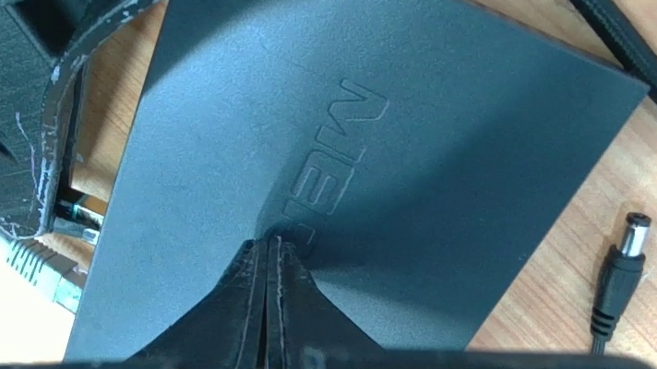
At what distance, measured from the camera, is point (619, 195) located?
0.501 ft

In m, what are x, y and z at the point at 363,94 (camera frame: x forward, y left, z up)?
(0.134, -0.007, 0.020)

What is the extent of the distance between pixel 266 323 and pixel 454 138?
64 mm

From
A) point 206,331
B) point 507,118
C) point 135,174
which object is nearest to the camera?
point 206,331

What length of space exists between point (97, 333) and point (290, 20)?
11.0 cm

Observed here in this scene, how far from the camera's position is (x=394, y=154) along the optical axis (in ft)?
0.453

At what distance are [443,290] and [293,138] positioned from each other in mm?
52

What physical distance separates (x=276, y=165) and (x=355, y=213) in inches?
0.88

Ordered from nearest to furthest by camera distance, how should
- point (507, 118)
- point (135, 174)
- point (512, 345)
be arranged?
1. point (507, 118)
2. point (135, 174)
3. point (512, 345)

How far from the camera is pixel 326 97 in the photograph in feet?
0.446

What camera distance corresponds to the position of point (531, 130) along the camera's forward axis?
132mm

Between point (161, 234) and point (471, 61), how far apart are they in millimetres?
90

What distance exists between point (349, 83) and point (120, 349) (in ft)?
0.347

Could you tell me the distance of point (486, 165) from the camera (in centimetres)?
13.6

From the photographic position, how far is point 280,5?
13.0 cm

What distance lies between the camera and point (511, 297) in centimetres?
16.8

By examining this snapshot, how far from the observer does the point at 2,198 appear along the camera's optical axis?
15.0 cm

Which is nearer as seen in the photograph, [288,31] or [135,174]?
[288,31]

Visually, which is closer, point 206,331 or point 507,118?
point 206,331

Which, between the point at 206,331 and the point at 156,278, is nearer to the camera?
the point at 206,331

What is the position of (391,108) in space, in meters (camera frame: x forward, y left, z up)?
(0.134, -0.014, 0.017)

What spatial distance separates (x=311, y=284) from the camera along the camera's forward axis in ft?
0.366

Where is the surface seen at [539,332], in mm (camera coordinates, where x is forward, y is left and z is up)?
(170, -57, -41)
